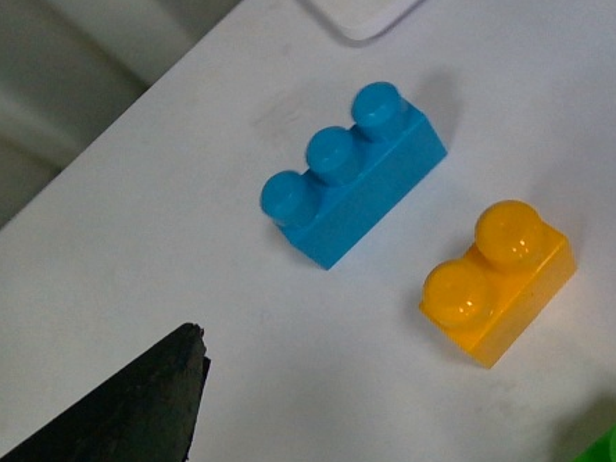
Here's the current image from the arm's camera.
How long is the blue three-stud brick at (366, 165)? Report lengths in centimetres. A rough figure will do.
10cm
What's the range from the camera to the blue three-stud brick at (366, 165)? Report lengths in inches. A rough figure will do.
12in
